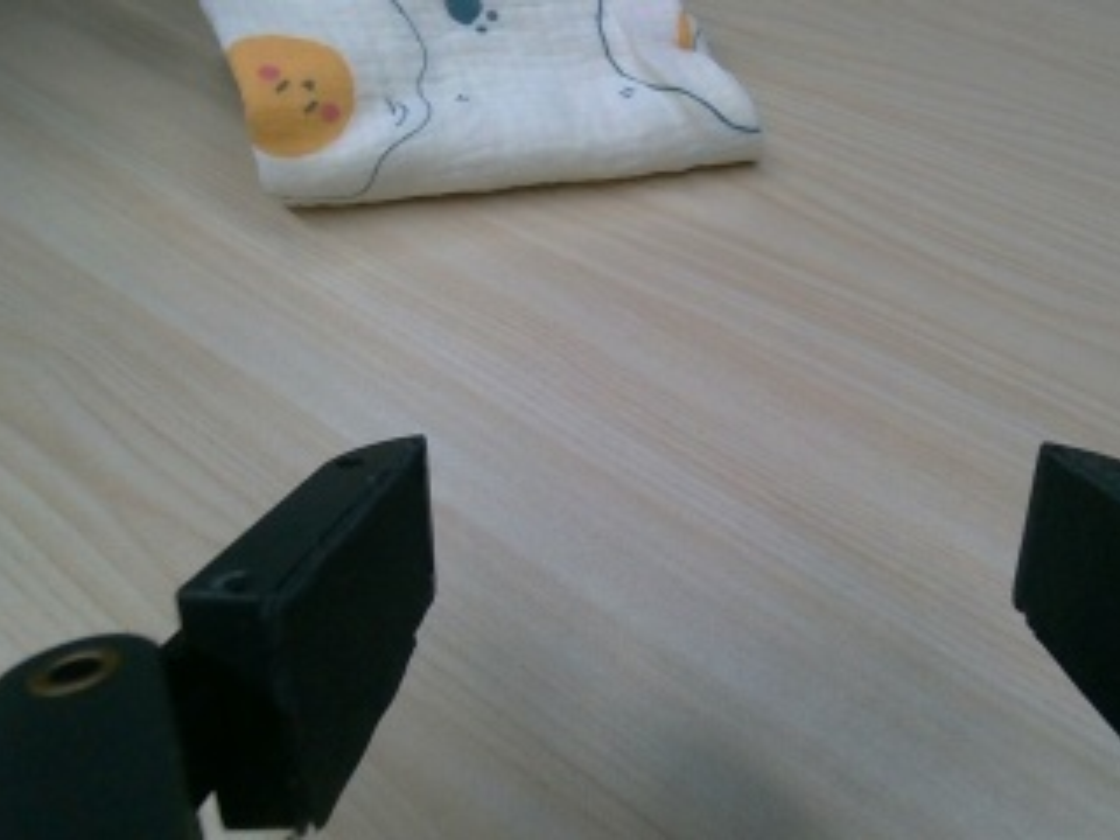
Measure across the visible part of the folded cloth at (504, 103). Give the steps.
Real span ≈ 14.5 cm
Opposite edges: (243, 103), (750, 103)
Span in pixels = 750 - 243 = 507 px
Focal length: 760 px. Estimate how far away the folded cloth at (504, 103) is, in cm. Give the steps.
Depth = focal length × real span / span in pixels = 760 × 14.5 / 507 = 21.7 cm
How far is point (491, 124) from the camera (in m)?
0.218
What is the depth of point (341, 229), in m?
0.215
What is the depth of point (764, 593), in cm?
15.7
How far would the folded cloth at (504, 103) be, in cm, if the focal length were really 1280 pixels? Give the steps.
Depth = focal length × real span / span in pixels = 1280 × 14.5 / 507 = 36.6 cm
